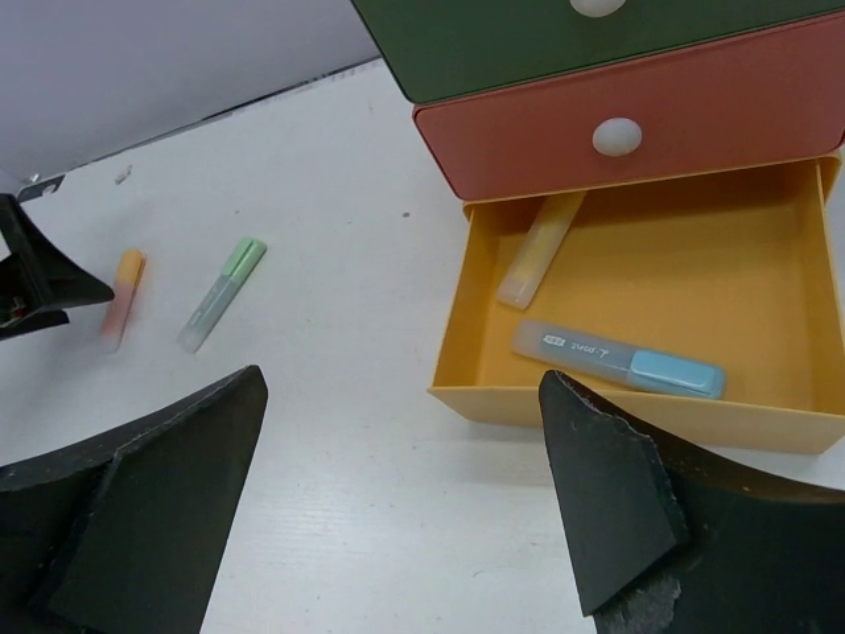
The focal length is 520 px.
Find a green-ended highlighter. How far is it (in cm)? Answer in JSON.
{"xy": [251, 250], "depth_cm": 47.6}
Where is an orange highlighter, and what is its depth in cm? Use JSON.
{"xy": [134, 258], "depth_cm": 54.9}
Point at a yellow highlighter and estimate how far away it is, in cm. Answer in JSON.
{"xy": [552, 221], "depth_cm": 34.5}
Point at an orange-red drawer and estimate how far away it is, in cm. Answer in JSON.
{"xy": [755, 98], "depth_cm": 21.3}
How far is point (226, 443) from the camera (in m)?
0.12
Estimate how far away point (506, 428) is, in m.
0.31
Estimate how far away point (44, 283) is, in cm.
42.6
